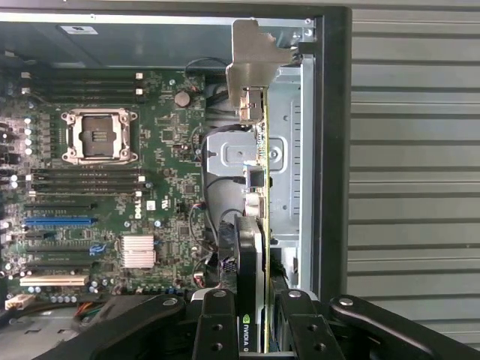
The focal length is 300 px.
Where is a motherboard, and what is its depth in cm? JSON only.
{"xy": [100, 181], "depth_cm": 40.2}
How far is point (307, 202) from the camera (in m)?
0.266
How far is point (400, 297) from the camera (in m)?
0.432
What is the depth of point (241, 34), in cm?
13.2
